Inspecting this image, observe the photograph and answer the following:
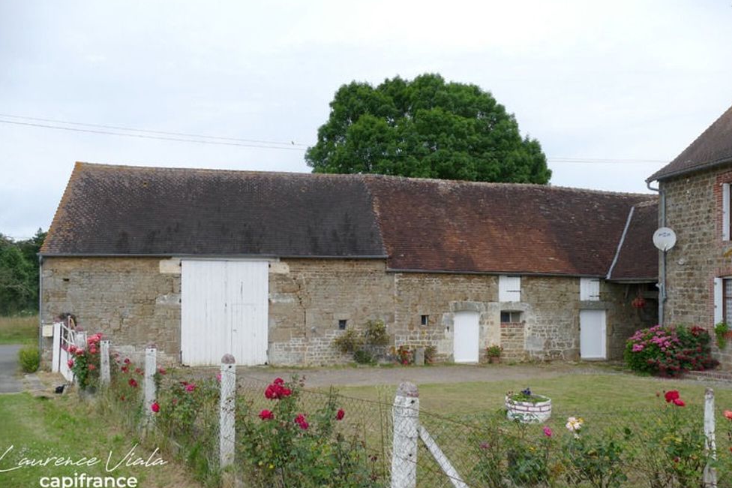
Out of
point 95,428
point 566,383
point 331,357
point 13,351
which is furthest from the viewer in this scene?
point 13,351

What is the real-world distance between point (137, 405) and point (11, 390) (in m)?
6.47

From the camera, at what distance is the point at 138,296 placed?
1829 centimetres

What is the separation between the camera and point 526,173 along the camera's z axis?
30570 mm

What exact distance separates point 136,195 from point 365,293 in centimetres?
722

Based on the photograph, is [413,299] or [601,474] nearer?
[601,474]

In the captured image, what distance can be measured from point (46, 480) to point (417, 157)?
24.6 metres

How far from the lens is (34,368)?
1717 centimetres

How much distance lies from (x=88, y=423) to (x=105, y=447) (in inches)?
64.6

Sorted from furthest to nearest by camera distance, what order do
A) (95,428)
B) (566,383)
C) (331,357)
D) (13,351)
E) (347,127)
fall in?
(347,127) → (13,351) → (331,357) → (566,383) → (95,428)

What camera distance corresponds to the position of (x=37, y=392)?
12.9 meters

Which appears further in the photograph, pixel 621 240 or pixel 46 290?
pixel 621 240

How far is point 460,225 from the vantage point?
21.6m

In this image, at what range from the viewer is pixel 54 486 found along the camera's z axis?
6419 millimetres

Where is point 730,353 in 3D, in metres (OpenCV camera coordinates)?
(8.40, 2.53, 15.90)

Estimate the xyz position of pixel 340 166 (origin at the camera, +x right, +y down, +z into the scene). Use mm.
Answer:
(-1131, -3490, 30850)

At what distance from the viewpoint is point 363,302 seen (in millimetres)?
19540

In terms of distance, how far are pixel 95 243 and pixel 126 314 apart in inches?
81.3

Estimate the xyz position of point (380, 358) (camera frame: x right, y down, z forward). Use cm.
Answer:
(41, 325, 1948)

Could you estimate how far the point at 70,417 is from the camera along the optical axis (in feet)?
32.4

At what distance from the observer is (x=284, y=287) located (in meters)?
19.2

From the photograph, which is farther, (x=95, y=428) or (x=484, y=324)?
(x=484, y=324)

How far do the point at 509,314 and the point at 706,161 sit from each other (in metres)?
7.10
